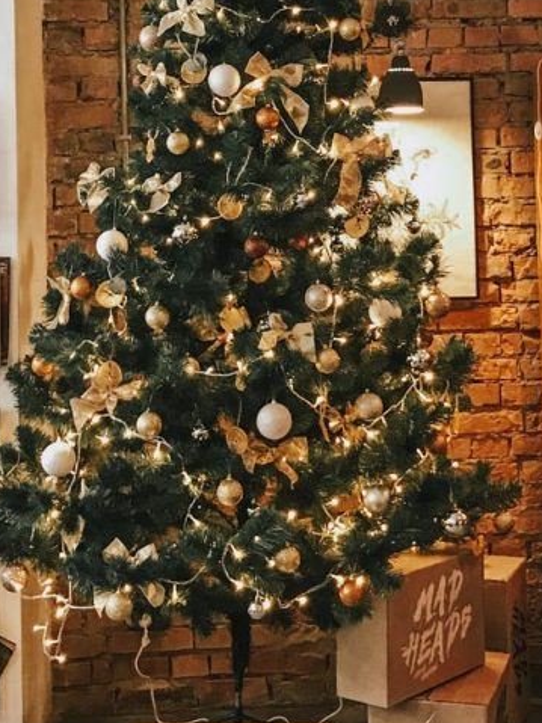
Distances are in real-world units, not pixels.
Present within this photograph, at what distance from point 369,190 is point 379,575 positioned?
96 centimetres

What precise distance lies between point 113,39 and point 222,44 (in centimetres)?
100

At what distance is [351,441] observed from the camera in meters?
3.27

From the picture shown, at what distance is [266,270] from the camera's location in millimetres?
3102

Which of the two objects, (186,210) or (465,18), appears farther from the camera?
(465,18)

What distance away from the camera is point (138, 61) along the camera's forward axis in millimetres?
3225

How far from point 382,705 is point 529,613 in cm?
123

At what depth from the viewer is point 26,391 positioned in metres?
3.24

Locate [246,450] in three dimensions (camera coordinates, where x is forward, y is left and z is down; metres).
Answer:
(3.10, 0.06, 0.21)

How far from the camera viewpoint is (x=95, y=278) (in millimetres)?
3158

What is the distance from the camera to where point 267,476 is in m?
3.17

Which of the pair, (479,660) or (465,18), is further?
(465,18)

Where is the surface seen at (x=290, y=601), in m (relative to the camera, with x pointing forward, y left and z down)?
(3.15, -0.05, 0.56)

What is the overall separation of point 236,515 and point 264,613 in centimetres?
24

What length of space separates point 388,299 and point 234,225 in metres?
0.43

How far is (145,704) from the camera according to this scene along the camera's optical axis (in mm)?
4180

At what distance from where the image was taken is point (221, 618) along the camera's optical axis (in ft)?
11.3

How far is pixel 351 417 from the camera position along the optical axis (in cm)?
332

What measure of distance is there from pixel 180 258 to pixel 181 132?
305 millimetres

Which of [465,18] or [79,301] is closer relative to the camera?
[79,301]

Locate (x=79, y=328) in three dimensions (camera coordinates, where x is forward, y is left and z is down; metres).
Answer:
(3.21, 0.47, -0.08)
